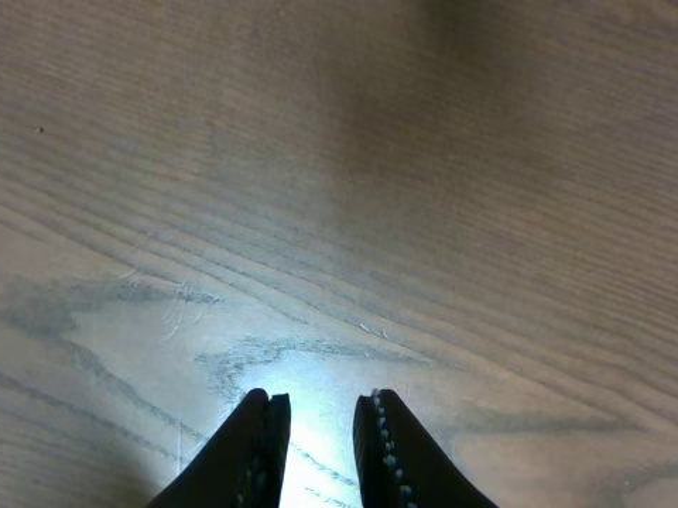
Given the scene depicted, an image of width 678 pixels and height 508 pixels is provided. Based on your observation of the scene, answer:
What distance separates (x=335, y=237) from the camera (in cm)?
21.9

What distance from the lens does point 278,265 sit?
0.219 meters

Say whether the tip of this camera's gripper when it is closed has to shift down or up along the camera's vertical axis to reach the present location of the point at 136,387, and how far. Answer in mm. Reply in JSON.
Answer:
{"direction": "down", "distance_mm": 32}

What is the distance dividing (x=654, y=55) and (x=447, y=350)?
6.60 inches

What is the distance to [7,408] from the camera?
0.726 ft

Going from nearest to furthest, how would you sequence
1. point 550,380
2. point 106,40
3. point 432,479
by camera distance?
1. point 432,479
2. point 106,40
3. point 550,380

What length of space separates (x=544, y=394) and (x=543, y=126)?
0.131m

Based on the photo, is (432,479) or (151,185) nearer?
(432,479)

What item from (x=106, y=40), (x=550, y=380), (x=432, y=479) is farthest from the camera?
(x=550, y=380)

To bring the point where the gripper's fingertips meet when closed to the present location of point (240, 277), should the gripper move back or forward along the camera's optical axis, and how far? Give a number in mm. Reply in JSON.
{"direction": "forward", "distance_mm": 124}

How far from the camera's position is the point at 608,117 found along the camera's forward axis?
217mm

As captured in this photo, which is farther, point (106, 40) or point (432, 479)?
point (106, 40)

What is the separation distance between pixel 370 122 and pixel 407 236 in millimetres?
56

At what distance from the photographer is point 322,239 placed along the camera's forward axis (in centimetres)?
21.9

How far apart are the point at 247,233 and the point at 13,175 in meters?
0.114

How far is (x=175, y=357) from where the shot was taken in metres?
0.222

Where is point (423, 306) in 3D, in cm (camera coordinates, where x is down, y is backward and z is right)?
(2.6, -22.4, 4.0)

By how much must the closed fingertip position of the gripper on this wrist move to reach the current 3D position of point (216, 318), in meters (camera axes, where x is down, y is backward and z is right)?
(-0.003, -0.126, -0.055)

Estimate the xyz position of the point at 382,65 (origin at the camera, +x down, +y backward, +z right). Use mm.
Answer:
(-86, -211, 20)

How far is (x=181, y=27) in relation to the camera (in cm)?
20.5

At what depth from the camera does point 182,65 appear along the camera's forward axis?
0.207 metres

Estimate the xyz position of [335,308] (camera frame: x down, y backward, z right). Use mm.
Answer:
(26, -223, -2)

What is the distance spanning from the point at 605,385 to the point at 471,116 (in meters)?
0.150

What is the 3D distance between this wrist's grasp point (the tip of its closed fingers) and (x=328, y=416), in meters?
0.142

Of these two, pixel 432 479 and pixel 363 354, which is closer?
pixel 432 479

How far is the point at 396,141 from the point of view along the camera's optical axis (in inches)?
8.45

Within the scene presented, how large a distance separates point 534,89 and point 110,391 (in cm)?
25.0
